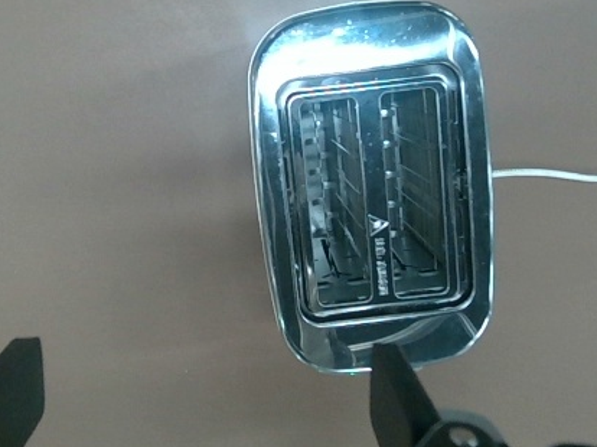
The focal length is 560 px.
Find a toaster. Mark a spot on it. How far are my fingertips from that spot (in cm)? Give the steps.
Where the fingertips would meet: pixel (211, 355), depth ≈ 16.4 cm
Toaster: pixel (372, 186), depth ≈ 36.9 cm
Forward = object depth - fingertip depth = 36.9 - 16.4 = 20.5 cm
Right of the fingertips ≈ 9.3 cm
Down from the fingertips ≈ -3.7 cm
Distance = sqrt(forward^2 + right^2 + down^2) = sqrt(20.5^2 + 9.3^2 + (-3.7)^2) = 22.8 cm
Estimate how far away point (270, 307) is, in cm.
57.0
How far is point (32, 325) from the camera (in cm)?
57.3
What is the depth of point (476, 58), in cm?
35.5
